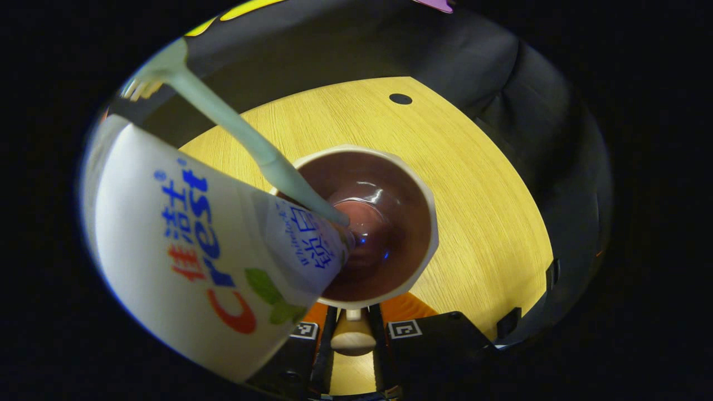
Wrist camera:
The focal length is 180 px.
In this image, the depth of the surface at 410,323 is roughly 6.5 cm.
The surface at 380,248 and the surface at 361,317 are 6.8 cm apart.
Of the surface at 474,97 and the surface at 424,263, the one nearer the lens is the surface at 424,263.
The surface at 361,317 sits 7.8 cm from the camera.
Subtracting the depth of the surface at 333,330 from that of the surface at 352,76 gives 25.2 cm.
The surface at 380,248 is at a depth of 13.7 cm.
